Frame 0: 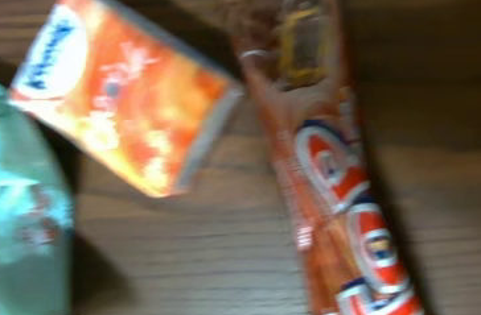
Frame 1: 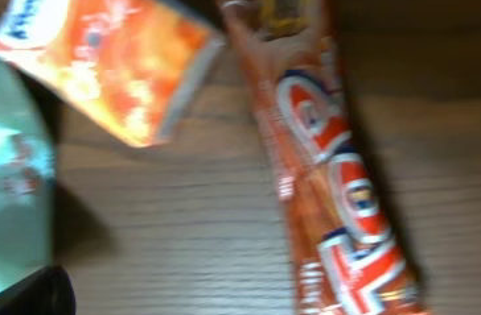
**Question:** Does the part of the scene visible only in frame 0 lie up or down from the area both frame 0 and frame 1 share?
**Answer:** Up.

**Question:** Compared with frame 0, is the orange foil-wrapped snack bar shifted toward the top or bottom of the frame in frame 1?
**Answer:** Top.

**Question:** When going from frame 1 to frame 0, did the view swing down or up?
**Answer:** Up.

